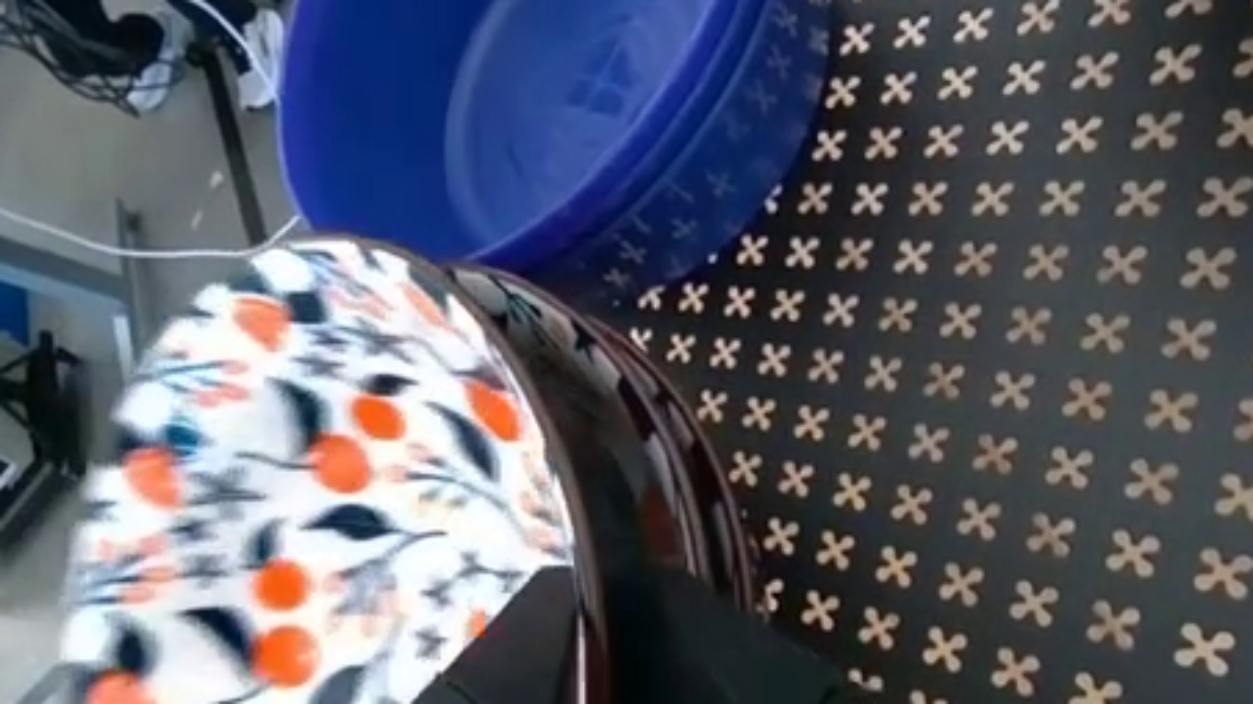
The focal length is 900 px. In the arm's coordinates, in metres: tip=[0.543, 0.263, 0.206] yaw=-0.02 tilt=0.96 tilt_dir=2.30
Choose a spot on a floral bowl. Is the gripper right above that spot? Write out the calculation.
Floral bowl: pixel (322, 522)
Where the gripper would land: (849, 646)
Offset right in the picture ≈ -0.053 m
Offset up in the picture ≈ 0.019 m
Picture right, in the arm's axes = (cos(yaw), sin(yaw)) = (cos(-0.02), sin(-0.02)) = (1.000, -0.020)
Picture up, in the arm's axes = (-sin(yaw), cos(yaw)) = (0.020, 1.000)
Move = offset right × picture right + offset up × picture up = -0.053 × (1.000, -0.020) + 0.019 × (0.020, 1.000) = (-0.053, 0.020) m
New position = tip + move = (0.543, 0.263) + (-0.053, 0.020) = (0.490, 0.283) m
Distance to move = √((-0.053)² + 0.020²) = 0.057 m
Lined up (within 0.02 m)? 0.057 ≥ 0.02, so no
